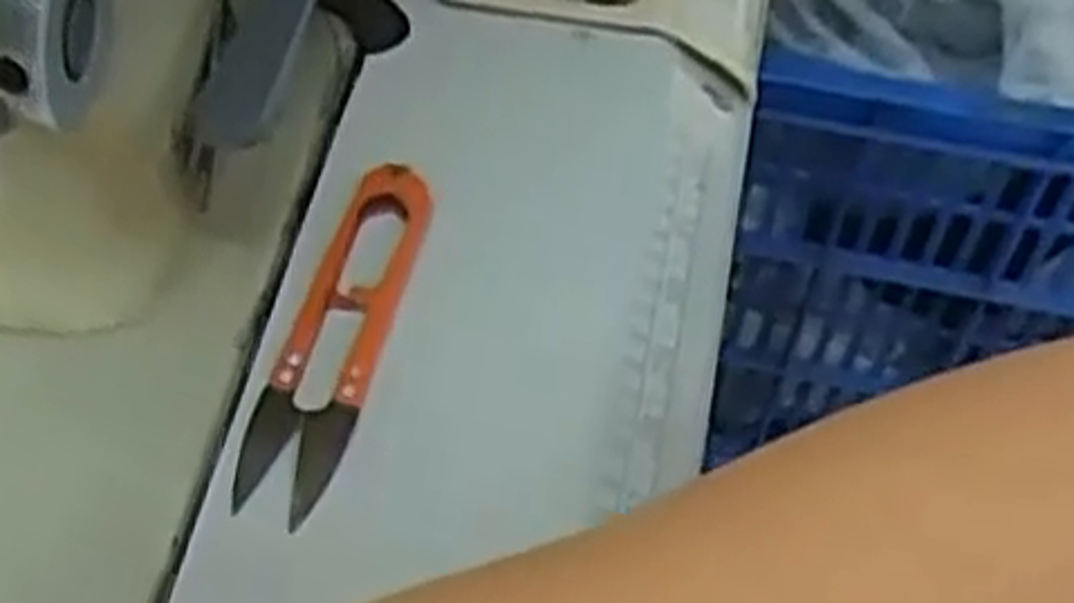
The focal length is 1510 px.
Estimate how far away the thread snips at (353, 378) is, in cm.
40.8
